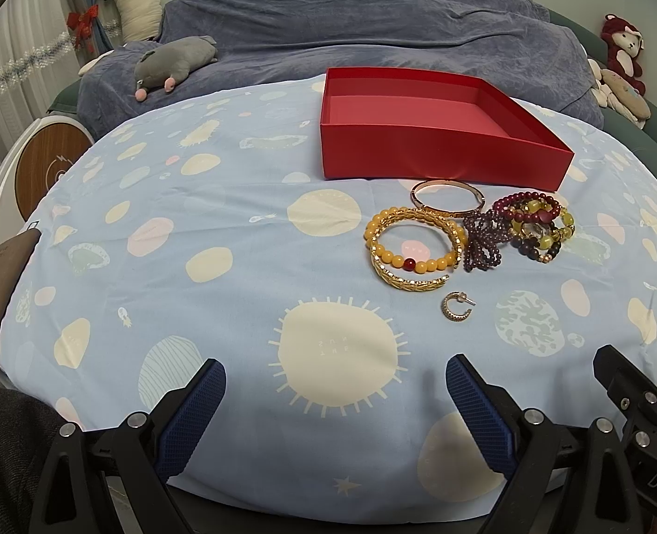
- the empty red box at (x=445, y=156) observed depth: 20.9cm
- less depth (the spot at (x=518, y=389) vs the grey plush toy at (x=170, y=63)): the spot at (x=518, y=389)
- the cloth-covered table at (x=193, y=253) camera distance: 19.3cm
